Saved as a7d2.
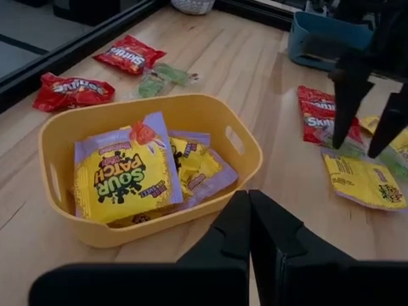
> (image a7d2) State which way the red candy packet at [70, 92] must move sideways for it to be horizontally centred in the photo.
right
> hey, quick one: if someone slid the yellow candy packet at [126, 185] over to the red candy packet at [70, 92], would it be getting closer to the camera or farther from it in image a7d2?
farther
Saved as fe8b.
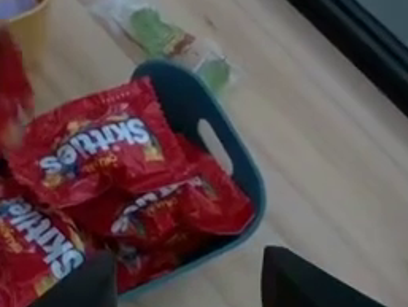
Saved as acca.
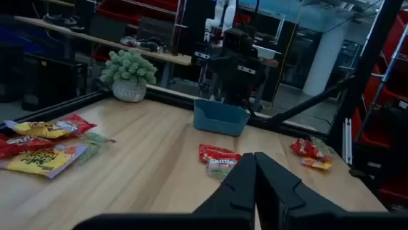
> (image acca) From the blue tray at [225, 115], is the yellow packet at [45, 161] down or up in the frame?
down
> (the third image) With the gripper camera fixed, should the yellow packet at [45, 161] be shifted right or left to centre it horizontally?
right
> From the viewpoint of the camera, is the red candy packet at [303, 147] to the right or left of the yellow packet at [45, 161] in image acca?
right
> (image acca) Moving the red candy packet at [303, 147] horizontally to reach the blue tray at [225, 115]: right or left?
left
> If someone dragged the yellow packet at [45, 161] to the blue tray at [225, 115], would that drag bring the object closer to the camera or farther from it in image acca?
farther
